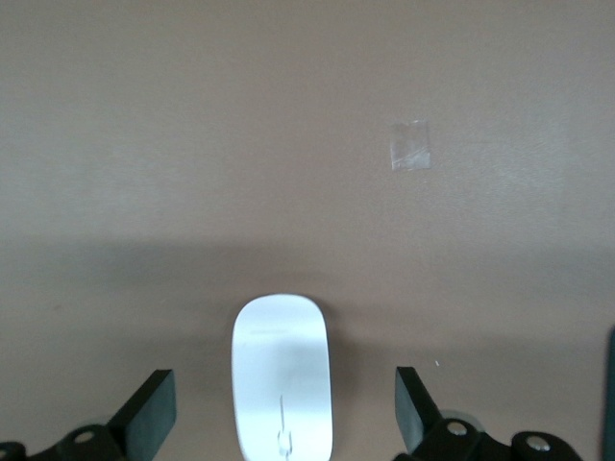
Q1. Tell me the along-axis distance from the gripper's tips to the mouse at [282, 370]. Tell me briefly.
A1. Something like 5.4 centimeters.

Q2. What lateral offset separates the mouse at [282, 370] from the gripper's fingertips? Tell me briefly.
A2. It's 0.6 centimeters to the left.

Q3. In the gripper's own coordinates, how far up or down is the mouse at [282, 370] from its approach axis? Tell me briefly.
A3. Shift 2.3 centimeters down.

